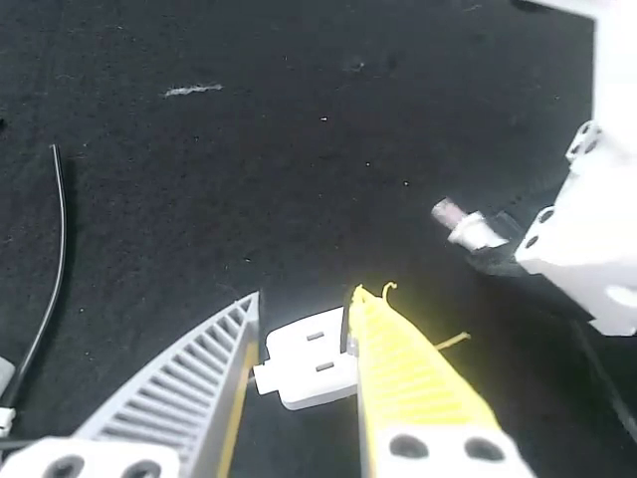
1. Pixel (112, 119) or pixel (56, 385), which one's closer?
pixel (56, 385)
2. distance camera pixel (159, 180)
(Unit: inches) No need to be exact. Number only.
9
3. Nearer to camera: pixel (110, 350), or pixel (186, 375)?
pixel (186, 375)
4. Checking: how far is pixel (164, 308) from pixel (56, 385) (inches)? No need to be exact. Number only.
2
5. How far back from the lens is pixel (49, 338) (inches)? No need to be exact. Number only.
7
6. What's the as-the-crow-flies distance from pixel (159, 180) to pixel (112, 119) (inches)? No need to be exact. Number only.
2
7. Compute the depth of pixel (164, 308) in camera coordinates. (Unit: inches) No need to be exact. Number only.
8
